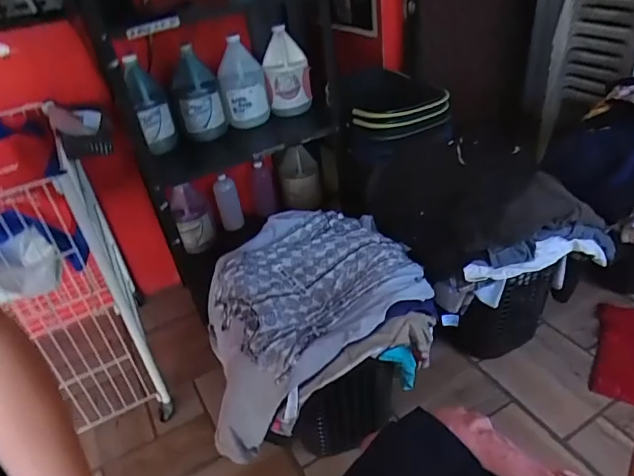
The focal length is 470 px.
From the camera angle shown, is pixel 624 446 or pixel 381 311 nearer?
pixel 381 311

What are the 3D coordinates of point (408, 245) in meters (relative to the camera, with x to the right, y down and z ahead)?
(0.235, 0.020, 1.214)

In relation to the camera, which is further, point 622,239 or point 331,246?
point 622,239

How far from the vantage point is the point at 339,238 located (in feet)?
3.94

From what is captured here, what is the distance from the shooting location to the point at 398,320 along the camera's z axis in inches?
38.13

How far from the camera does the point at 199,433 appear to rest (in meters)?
1.30

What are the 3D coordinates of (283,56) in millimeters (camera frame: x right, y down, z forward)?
(-105, -570, 1484)

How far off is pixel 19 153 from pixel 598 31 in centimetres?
192.6

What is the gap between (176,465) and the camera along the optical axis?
122.8 centimetres

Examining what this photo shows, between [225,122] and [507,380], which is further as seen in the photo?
[225,122]

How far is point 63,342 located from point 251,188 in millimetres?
823

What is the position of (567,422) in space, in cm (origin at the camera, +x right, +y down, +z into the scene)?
(64.9, 47.8, 122.2)

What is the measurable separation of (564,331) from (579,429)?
1.109 ft

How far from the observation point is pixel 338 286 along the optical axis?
3.525 ft

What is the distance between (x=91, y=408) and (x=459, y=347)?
1024 mm

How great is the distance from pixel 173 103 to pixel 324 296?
2.561 feet

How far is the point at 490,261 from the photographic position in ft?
3.57

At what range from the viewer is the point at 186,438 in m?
1.29

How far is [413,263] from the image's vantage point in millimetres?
1147

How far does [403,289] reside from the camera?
1.03m

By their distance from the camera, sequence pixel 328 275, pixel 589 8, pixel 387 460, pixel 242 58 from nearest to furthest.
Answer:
pixel 387 460
pixel 328 275
pixel 242 58
pixel 589 8

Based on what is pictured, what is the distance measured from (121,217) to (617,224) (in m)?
1.50

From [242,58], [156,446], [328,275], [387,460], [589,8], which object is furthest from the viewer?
[589,8]
